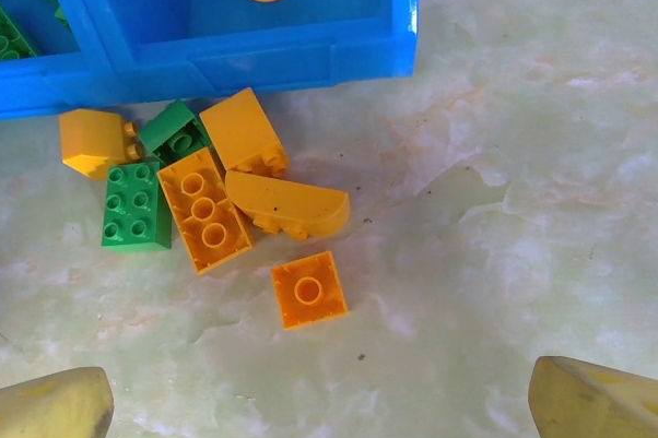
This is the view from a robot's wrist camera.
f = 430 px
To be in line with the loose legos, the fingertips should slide 59 mm to the left.
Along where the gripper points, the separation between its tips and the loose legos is 142 mm.
